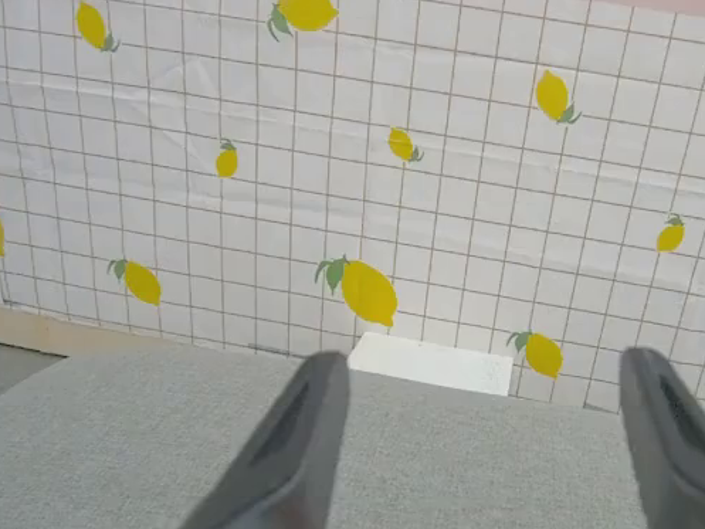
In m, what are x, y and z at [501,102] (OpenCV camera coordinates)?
(0.183, -0.199, 0.850)

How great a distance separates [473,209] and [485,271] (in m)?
0.088

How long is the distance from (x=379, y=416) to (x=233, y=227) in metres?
0.636

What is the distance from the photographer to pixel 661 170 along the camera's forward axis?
822 millimetres

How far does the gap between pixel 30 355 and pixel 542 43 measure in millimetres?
916

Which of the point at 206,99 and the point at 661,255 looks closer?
the point at 661,255

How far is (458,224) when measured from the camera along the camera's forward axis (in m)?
0.916

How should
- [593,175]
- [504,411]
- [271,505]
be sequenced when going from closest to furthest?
[271,505] → [504,411] → [593,175]

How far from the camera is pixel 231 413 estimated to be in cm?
41.4

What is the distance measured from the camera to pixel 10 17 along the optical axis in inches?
38.78

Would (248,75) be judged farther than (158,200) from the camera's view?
No

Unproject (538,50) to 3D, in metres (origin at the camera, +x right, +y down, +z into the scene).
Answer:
(0.220, -0.255, 0.820)

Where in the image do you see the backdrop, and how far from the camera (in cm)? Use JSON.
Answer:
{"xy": [471, 165], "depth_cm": 88.4}

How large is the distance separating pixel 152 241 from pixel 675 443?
1020 mm

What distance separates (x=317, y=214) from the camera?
96.5cm

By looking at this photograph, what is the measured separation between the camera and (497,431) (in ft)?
1.322

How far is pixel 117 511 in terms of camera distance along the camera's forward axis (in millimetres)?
334

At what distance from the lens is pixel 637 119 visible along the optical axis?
81.3 centimetres
